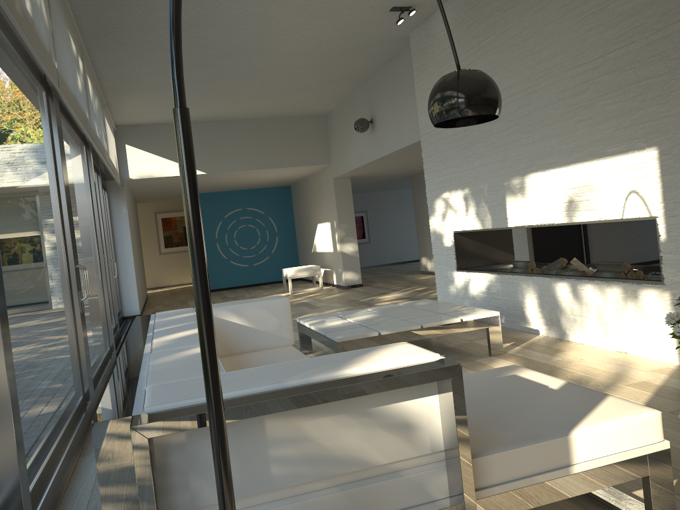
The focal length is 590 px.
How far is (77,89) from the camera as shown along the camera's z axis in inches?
189

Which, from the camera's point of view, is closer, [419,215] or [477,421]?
[477,421]

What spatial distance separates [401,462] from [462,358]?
9.21 ft

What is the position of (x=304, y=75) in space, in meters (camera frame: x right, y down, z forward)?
(-0.46, -2.21, 7.55)

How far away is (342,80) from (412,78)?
4.93ft

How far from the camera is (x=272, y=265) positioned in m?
13.4

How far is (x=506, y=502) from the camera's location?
157 centimetres

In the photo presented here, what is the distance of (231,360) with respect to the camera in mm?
3180

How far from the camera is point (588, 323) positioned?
417cm

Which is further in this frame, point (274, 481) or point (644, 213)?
point (644, 213)

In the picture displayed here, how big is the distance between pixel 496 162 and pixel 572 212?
1.04m

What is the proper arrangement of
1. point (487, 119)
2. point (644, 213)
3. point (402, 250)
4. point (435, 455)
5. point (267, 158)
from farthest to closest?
1. point (402, 250)
2. point (267, 158)
3. point (644, 213)
4. point (487, 119)
5. point (435, 455)

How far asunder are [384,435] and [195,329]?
1.26 meters

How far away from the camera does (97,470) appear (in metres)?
1.28

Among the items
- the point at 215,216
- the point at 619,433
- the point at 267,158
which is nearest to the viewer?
the point at 619,433

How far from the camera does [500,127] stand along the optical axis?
494cm

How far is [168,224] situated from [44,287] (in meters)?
14.0

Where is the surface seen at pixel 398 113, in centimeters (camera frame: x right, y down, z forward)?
(73, -165, 729)

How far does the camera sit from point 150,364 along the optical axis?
1825 mm

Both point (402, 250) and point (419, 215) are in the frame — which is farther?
point (402, 250)

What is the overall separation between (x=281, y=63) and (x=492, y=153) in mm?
3037

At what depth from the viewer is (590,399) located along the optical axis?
1898 millimetres

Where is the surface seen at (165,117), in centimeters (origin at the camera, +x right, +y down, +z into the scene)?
(-269, -200, 907)
